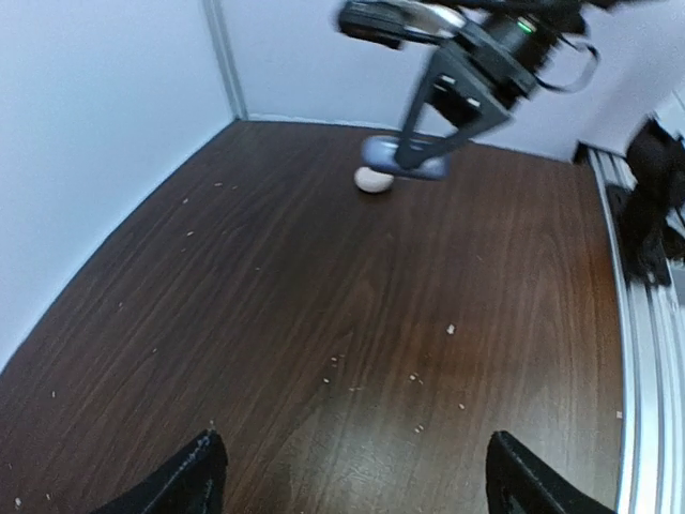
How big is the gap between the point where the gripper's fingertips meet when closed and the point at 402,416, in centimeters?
20.2

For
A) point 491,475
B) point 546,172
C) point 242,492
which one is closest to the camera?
point 491,475

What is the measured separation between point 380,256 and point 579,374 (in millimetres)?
242

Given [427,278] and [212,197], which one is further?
[212,197]

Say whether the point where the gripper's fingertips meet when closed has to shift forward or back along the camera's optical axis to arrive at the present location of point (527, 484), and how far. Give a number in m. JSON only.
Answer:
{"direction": "back", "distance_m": 0.027}

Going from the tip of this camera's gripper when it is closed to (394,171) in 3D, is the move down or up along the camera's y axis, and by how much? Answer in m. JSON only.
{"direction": "up", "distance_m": 0.118}

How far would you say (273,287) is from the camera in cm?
38.4

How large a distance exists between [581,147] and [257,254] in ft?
1.855

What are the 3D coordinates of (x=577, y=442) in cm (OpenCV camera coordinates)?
(18.9, 14.6, 23.7)

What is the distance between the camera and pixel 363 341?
13.02 inches

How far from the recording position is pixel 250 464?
0.260 meters

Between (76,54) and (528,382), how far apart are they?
709mm

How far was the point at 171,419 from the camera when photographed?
28.9 centimetres

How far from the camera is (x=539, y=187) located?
457 mm

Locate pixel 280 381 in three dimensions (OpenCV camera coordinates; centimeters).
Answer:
(-6.4, 10.2, 30.9)

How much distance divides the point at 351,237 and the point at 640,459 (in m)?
0.385

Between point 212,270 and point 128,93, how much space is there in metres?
0.366

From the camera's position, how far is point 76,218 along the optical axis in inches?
17.51

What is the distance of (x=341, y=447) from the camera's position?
26.6 cm

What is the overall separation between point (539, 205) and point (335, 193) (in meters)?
0.279

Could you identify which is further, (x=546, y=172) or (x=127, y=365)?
(x=546, y=172)

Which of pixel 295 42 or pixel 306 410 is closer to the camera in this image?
pixel 306 410

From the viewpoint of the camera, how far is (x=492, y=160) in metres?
0.510

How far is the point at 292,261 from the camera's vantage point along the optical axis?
40.7 cm

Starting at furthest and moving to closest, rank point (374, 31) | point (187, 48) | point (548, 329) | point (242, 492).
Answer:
1. point (187, 48)
2. point (548, 329)
3. point (242, 492)
4. point (374, 31)

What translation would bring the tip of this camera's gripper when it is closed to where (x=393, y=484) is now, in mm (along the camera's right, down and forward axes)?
(31, 112, 148)

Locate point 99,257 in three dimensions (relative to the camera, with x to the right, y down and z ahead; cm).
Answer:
(-38.5, -1.7, 45.6)
